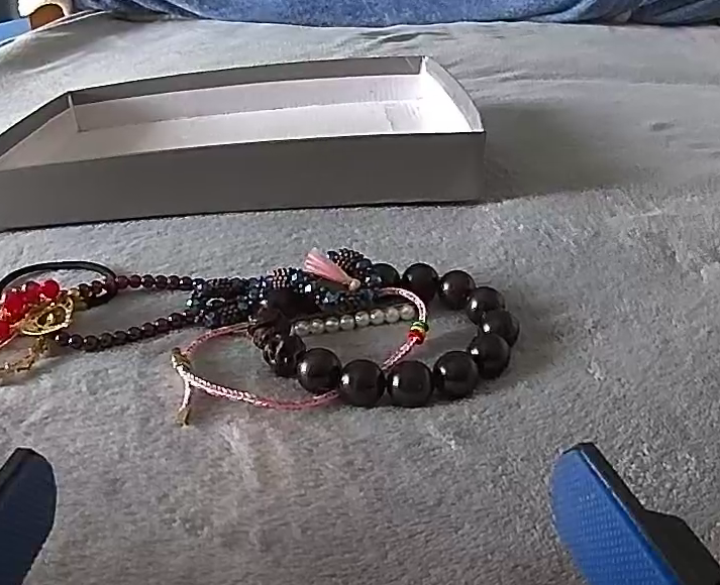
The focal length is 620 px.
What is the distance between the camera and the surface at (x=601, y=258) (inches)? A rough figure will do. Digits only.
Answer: 10
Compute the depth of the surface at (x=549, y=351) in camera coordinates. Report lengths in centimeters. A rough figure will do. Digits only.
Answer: 21
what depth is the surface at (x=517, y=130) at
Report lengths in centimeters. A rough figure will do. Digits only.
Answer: 42
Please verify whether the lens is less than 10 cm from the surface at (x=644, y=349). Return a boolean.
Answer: False
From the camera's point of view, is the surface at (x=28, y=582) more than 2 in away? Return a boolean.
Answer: True
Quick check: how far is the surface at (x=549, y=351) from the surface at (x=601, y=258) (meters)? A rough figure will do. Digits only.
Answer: 0.08
